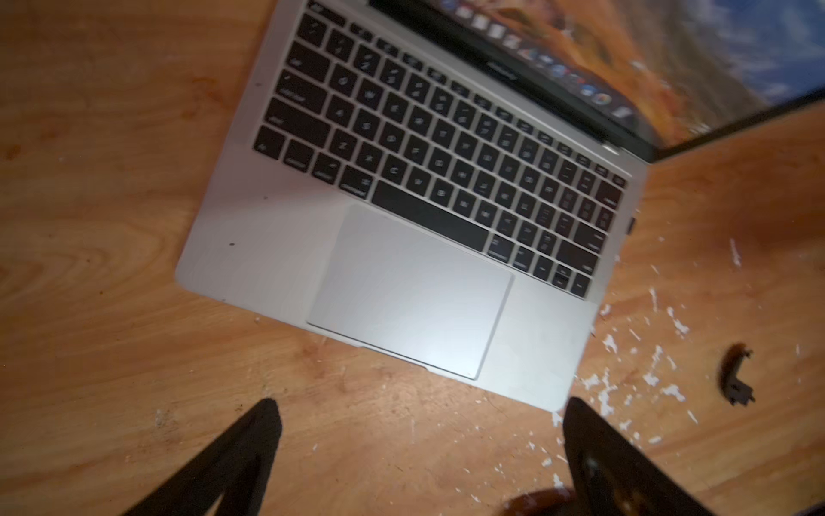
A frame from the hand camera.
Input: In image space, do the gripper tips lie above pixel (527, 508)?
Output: yes
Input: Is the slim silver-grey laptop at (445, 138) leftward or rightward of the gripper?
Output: right
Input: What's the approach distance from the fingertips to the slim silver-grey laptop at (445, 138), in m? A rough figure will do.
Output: 0.16 meters
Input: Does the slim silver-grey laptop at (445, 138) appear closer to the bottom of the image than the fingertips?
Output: no
